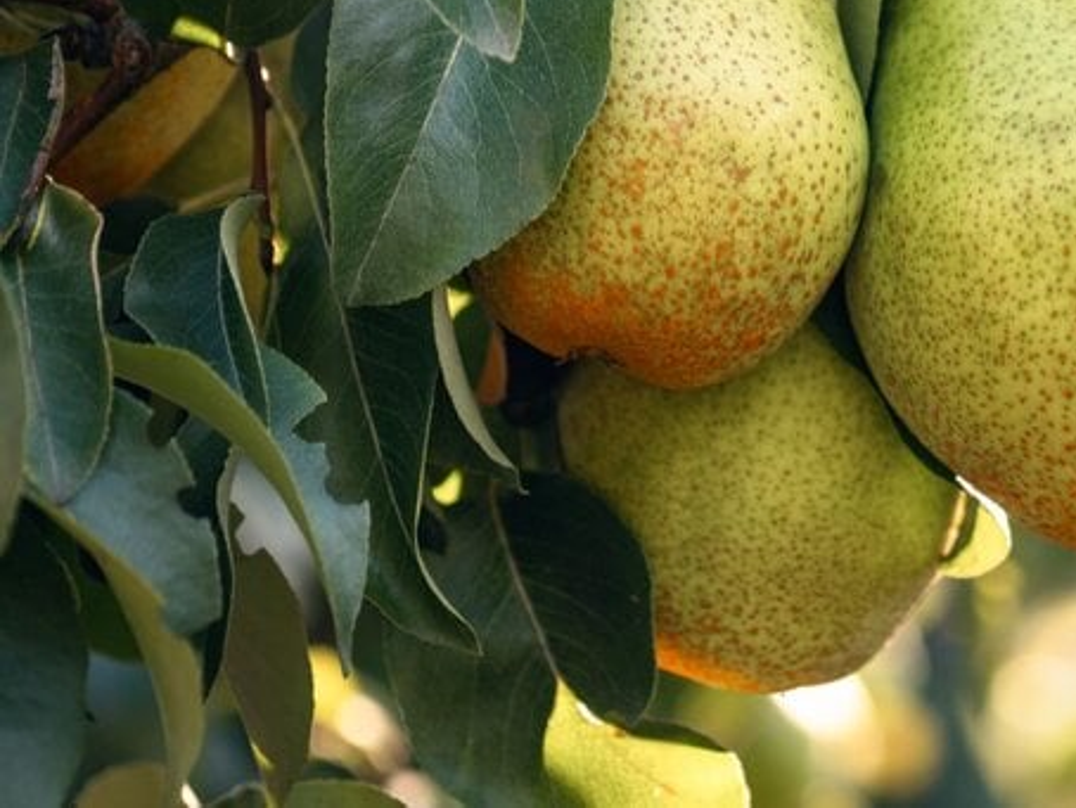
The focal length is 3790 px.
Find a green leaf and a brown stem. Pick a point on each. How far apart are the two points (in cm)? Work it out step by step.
Green leaf: at (368, 404), depth ≈ 58.5 cm
Brown stem: at (259, 152), depth ≈ 60.9 cm
Gap across the image ≈ 4.4 cm
Depth gap = 60.9 - 58.5 = 2.4 cm
Total distance = √(gap across the image² + depth gap²) = √(4.4² + 2.4²) = 5.0 cm
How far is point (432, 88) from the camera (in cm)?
56.9
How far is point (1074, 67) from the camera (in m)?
0.601
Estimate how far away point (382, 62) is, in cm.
57.0
